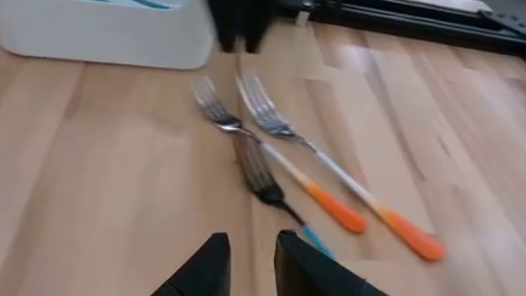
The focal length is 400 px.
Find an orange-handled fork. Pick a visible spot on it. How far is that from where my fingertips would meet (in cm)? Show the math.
Where the fingertips would meet: at (257, 247), depth ≈ 10.9 cm
Orange-handled fork: at (420, 241), depth ≈ 26.7 cm
Ahead = object depth - fingertip depth = 26.7 - 10.9 = 15.8 cm
Right of the fingertips ≈ 12.6 cm
Down from the fingertips ≈ 2.4 cm
Distance = √(ahead² + right² + down²) = √(15.8² + 12.6² + 2.4²) = 20.4 cm
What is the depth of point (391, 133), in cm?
35.1
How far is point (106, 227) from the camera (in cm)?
23.6
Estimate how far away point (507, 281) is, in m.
0.261
